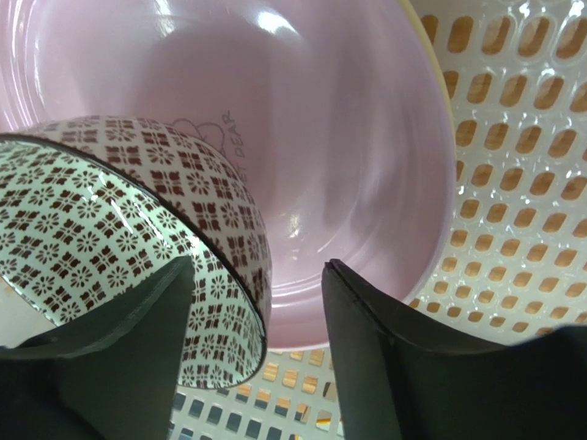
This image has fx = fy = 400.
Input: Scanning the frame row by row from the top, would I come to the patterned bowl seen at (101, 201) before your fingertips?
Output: Yes.
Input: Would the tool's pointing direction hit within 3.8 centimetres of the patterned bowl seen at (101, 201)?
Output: no
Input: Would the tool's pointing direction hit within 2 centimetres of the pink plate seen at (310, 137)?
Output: no
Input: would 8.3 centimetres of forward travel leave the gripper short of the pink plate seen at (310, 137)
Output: no
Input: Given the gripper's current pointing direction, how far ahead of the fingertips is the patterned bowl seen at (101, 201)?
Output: 32 millimetres forward.
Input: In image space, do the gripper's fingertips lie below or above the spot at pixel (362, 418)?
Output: Above.
